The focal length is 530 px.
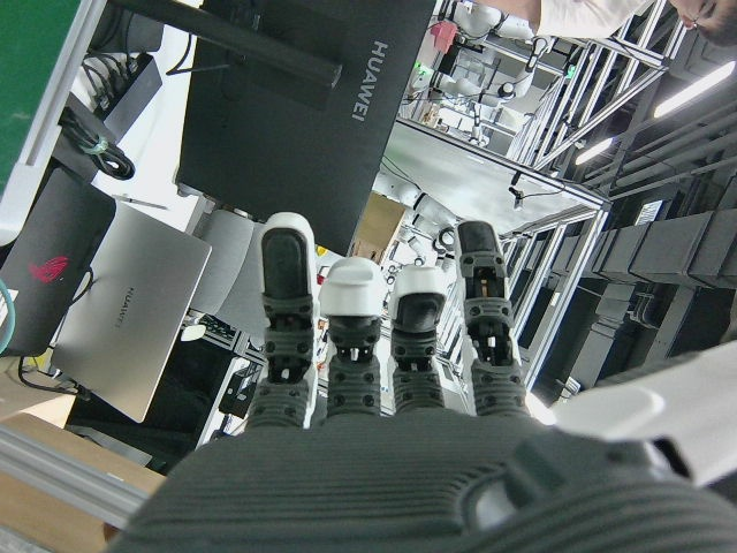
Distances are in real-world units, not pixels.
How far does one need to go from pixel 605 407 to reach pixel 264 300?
0.13 m

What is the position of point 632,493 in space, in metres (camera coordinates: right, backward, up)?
(0.033, -0.068, -0.027)

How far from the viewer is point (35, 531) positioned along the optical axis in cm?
51.8

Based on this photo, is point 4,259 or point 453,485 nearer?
point 453,485

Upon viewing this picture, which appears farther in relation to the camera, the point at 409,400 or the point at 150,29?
the point at 150,29

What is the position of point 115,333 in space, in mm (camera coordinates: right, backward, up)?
(-424, -889, -89)

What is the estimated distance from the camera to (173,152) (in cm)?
105.0

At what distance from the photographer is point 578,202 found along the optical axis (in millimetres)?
2298

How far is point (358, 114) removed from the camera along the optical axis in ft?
2.48

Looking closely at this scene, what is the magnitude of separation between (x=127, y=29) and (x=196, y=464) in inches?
33.03

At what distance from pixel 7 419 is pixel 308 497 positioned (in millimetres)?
764

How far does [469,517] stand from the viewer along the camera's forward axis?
7.7 centimetres

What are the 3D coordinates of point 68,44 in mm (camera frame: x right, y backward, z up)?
(-183, -322, 143)

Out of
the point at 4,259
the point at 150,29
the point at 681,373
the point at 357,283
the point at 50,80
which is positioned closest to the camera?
the point at 681,373

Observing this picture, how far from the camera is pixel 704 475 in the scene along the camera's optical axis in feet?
0.30

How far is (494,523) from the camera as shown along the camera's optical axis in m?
0.08

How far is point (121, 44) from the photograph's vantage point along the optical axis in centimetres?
76.5

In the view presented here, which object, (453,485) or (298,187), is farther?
(298,187)

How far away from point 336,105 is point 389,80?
0.275 feet

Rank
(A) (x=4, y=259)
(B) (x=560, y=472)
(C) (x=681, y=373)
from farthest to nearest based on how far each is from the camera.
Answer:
(A) (x=4, y=259) → (C) (x=681, y=373) → (B) (x=560, y=472)

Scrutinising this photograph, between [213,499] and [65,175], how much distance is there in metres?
0.76

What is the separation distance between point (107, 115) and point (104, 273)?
267mm

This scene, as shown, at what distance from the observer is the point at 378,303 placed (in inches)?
7.60
